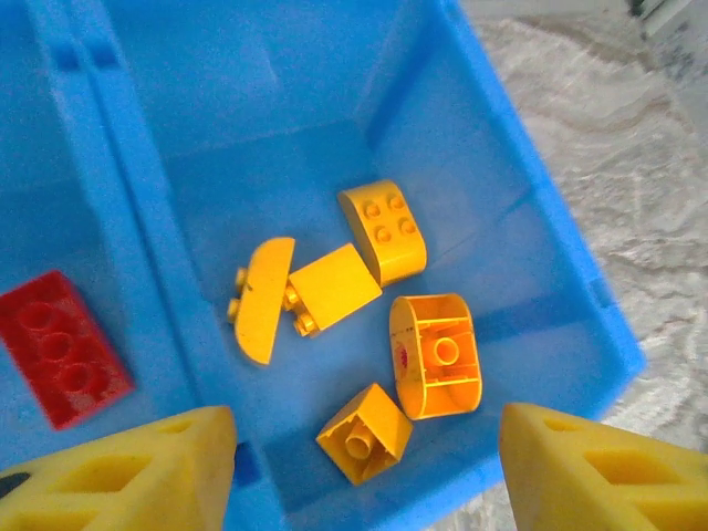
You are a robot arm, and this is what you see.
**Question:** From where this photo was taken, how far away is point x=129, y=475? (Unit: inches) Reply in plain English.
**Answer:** Point x=129, y=475 sits 2.8 in from the camera.

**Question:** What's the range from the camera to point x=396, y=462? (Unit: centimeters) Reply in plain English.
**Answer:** Measured from the camera, point x=396, y=462 is 22.9 cm away.

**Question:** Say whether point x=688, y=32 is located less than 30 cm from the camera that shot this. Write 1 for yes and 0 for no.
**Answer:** 0

